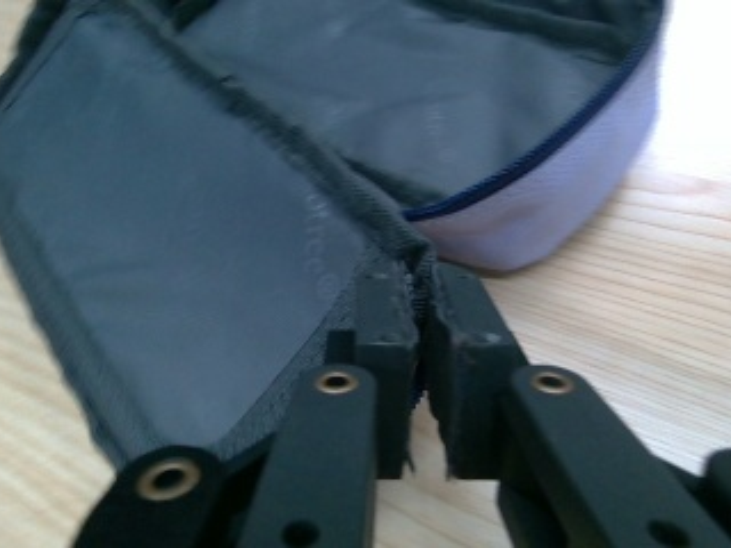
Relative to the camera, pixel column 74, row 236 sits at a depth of 181 mm.
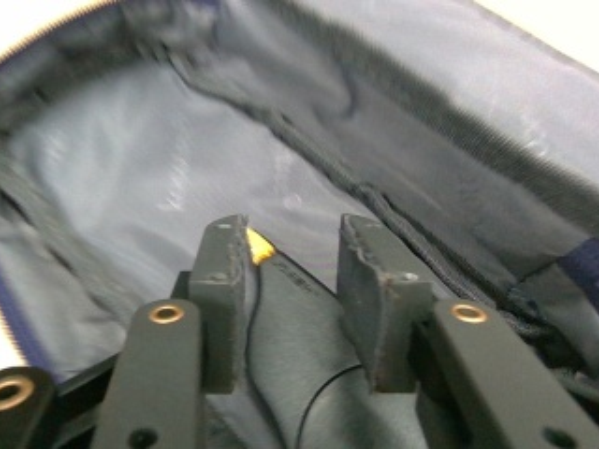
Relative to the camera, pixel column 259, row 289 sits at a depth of 110 mm.
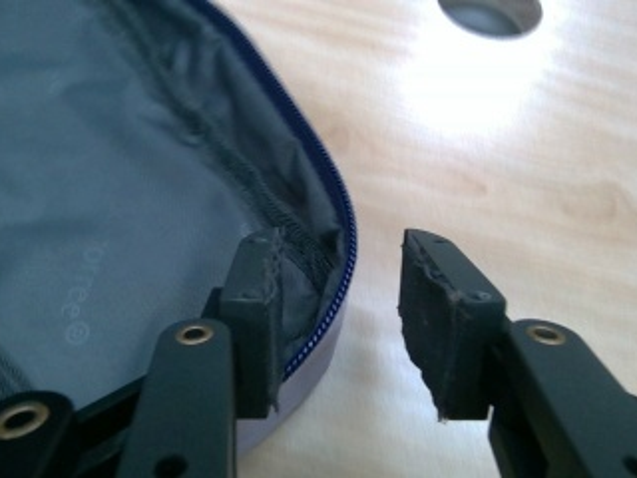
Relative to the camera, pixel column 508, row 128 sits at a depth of 175 mm.
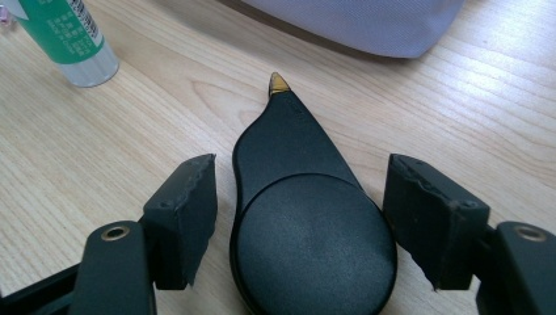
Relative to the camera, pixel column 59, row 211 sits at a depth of 108 mm.
